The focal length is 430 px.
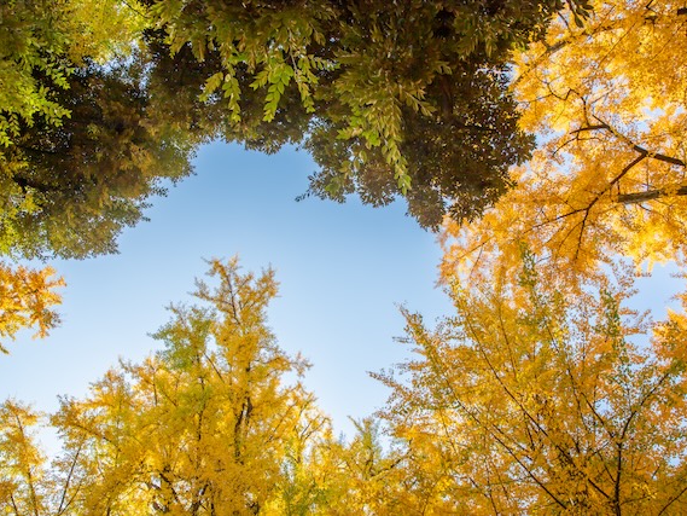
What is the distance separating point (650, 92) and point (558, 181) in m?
2.00

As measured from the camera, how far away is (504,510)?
371 cm

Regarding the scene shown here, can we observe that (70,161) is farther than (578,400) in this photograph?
Yes

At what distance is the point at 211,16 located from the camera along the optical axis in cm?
173

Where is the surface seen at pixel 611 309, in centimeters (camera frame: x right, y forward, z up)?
(241, 384, -47)

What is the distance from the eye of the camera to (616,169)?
26.3 feet

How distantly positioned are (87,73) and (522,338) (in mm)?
7155

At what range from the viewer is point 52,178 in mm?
6246

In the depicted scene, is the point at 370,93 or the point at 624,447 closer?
the point at 370,93

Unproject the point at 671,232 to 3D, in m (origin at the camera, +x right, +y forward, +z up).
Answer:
(6.29, 8.16, 0.49)

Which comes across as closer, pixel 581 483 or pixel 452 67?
pixel 581 483

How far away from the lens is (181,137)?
26.1ft

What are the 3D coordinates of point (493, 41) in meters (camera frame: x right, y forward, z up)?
(0.78, 2.21, 1.12)

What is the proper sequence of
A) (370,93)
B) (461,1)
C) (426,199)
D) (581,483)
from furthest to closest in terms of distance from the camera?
(426,199)
(581,483)
(461,1)
(370,93)

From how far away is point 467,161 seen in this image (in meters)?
4.54

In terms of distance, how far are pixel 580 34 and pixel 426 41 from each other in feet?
19.2

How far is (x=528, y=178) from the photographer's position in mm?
8829

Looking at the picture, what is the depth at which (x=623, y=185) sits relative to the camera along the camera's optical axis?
8.43 m

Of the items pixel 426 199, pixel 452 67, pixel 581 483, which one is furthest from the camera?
pixel 426 199

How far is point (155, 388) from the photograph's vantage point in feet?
23.2

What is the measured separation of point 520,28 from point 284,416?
6.46 metres

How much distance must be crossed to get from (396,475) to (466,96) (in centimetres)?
402

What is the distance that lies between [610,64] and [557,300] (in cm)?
496
